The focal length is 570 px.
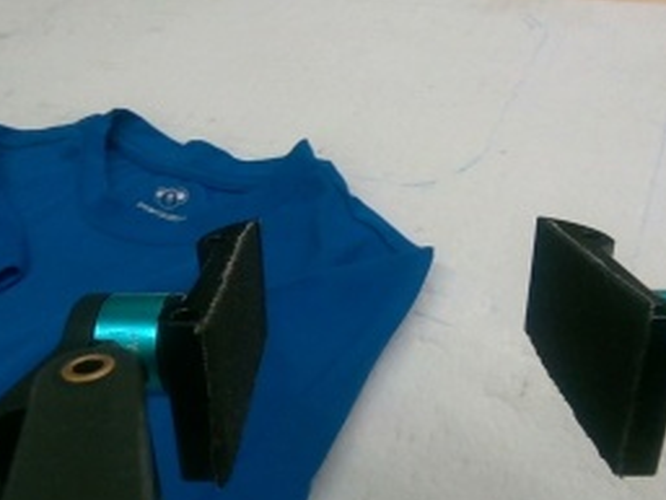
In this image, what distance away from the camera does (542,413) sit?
16.8 centimetres

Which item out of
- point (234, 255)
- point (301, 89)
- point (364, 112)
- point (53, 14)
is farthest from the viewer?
point (53, 14)

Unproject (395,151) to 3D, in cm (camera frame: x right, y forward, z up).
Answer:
(3.0, 27.0, 4.7)

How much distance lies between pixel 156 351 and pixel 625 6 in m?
0.362

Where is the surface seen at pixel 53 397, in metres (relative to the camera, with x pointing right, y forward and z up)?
(-0.033, 0.066, -0.017)

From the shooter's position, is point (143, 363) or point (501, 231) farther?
point (501, 231)

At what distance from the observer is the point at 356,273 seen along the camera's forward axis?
207mm

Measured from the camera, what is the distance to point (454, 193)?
0.797ft

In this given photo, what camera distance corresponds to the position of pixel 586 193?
0.231 meters

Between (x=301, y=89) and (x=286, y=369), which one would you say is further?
(x=301, y=89)

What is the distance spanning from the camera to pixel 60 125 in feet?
1.081

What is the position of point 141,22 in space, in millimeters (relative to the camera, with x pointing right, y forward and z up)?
(-149, 443, 177)

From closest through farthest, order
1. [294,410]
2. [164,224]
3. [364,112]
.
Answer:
[294,410]
[164,224]
[364,112]

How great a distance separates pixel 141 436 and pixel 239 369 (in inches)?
1.36

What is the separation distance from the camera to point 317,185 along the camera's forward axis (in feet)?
0.788

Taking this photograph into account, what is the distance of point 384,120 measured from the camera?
29.0 cm

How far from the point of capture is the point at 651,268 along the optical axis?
19.8 centimetres

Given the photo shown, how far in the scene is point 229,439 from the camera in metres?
0.086

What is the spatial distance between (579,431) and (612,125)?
158 mm

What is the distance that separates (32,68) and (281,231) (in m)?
0.292

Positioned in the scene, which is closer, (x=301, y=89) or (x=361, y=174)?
(x=361, y=174)

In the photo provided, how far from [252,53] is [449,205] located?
0.656ft

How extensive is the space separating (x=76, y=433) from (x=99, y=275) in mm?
192
